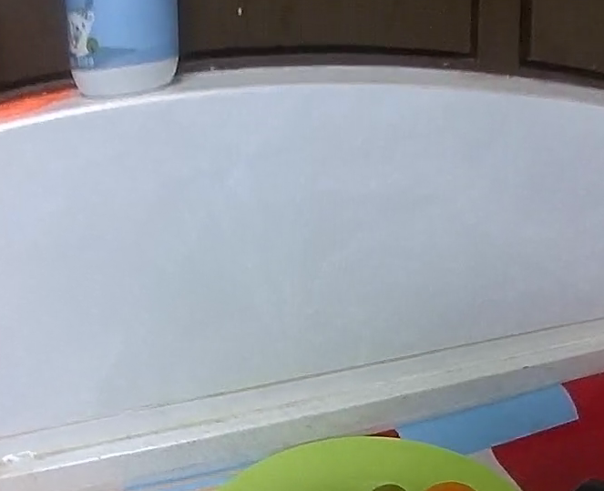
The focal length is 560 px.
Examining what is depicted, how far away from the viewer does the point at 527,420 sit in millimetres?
385

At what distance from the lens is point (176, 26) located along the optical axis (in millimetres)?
284

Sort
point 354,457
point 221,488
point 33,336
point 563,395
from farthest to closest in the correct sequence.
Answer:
1. point 563,395
2. point 354,457
3. point 221,488
4. point 33,336

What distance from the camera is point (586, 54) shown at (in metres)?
0.414

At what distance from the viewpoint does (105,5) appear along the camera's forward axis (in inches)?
9.91

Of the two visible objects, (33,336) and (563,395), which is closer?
(33,336)

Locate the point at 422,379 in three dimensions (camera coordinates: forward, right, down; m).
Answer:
(0.377, 0.085, 0.092)

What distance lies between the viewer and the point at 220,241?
308mm

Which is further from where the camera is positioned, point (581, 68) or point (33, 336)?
point (581, 68)

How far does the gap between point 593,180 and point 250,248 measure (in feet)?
0.845

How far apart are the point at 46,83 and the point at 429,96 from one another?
22.3 centimetres

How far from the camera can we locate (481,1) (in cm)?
37.4

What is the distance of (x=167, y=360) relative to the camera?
32.1 cm

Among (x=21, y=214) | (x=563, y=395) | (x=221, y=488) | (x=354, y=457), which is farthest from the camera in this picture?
(x=563, y=395)

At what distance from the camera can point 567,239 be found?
0.389 metres

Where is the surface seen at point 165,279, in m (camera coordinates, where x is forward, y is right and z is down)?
(0.304, -0.075, 0.017)

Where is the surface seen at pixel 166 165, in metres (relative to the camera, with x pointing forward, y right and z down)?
(0.283, -0.069, -0.043)

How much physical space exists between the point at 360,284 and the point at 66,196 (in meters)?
0.181

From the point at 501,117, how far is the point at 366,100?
93mm

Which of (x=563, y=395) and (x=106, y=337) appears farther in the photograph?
(x=563, y=395)

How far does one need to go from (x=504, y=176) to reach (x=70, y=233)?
26.5 cm

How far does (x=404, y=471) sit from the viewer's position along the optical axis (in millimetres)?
331

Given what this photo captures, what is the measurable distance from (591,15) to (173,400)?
0.445 m
